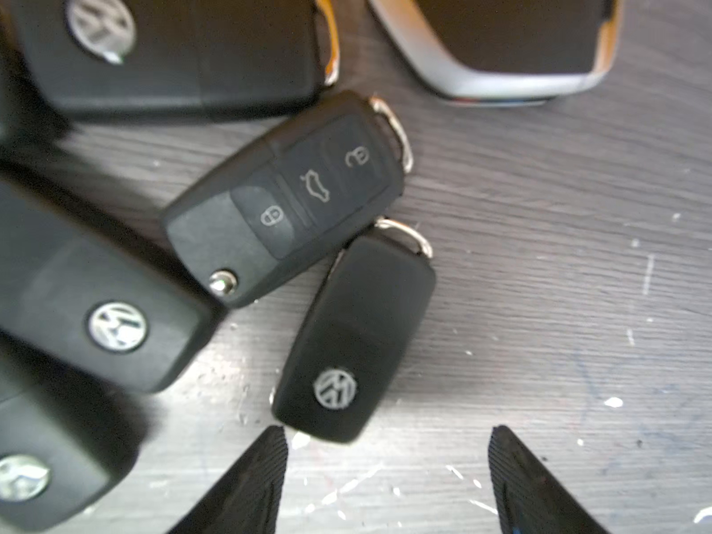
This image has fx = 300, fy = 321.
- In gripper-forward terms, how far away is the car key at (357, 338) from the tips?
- about 0.008 meters
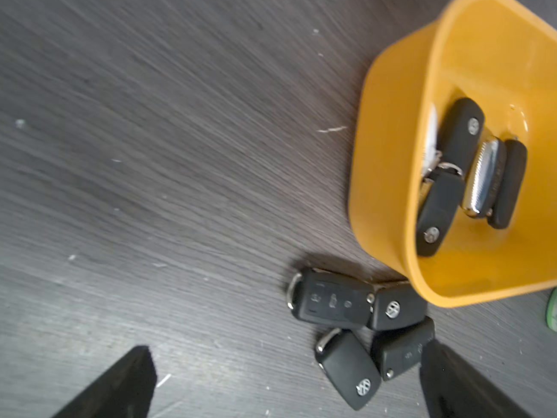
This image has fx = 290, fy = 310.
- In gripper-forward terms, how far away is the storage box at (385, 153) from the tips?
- about 0.093 meters
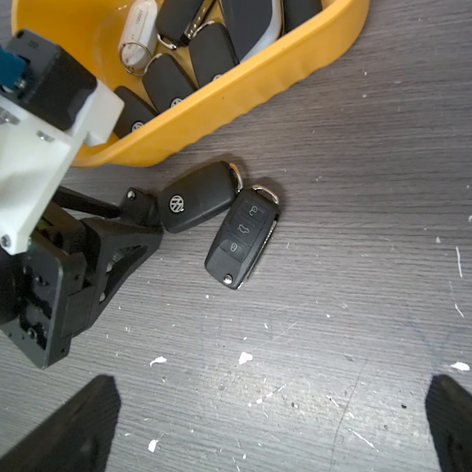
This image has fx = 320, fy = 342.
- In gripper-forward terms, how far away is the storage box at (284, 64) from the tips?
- about 0.134 meters
